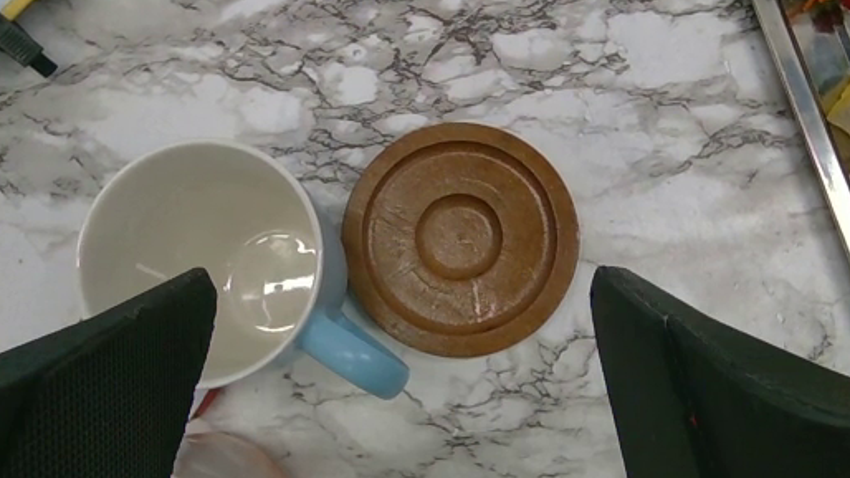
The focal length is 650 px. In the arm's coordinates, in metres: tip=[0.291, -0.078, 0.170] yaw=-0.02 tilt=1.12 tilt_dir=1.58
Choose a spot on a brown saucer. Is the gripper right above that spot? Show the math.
Brown saucer: at (458, 219)
Going straight down, the gripper lands at: (436, 322)
Offset right in the image ≈ 0.011 m
Offset up in the image ≈ 0.048 m
Image right, in the arm's axes = (cos(yaw), sin(yaw)) = (cos(-0.02), sin(-0.02)) = (1.000, -0.020)
Image up, in the arm's axes = (-sin(yaw), cos(yaw)) = (0.020, 1.000)
Move = offset right × image right + offset up × image up = 0.011 × (1.000, -0.020) + 0.048 × (0.020, 1.000) = (0.012, 0.048) m
Goal = tip + move = (0.291, -0.078) + (0.012, 0.048) = (0.303, -0.030) m
Length of the move = √(0.012² + 0.048²) = 0.049 m
Lined up (within 0.02 m)? 0.049 ≥ 0.02, so no
